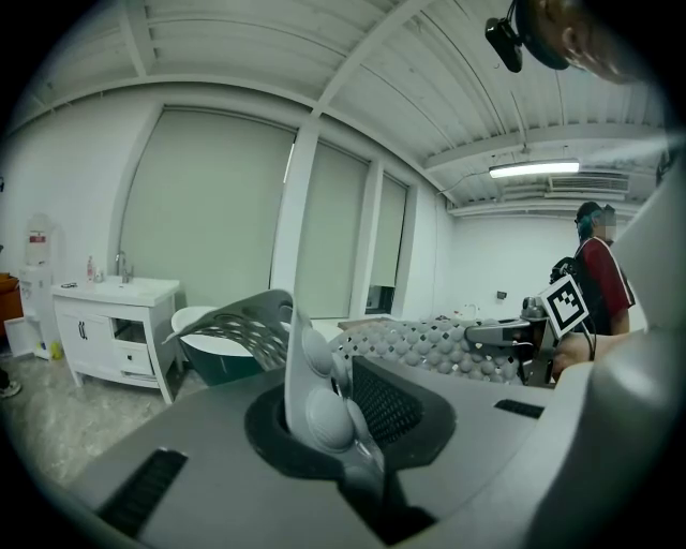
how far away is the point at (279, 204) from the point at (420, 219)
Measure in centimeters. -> ~209.7 centimeters
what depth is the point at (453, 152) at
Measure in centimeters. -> ~160.1 centimeters
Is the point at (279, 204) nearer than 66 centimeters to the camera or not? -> no
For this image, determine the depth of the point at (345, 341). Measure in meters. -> ~0.373 meters
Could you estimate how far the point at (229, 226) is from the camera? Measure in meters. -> ~1.269 meters
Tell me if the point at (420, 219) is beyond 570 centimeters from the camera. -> no
